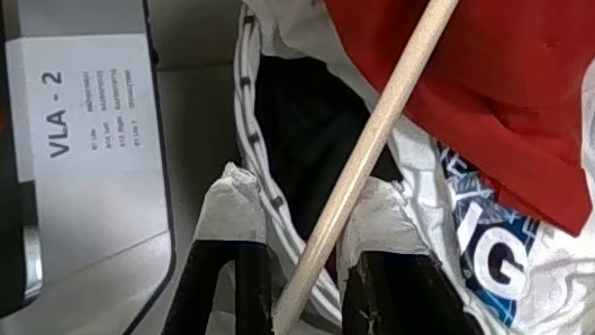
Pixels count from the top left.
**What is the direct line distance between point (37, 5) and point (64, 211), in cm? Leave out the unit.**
15.3

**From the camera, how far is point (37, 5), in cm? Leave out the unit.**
52.2

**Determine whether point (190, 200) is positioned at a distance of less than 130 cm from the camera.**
Yes

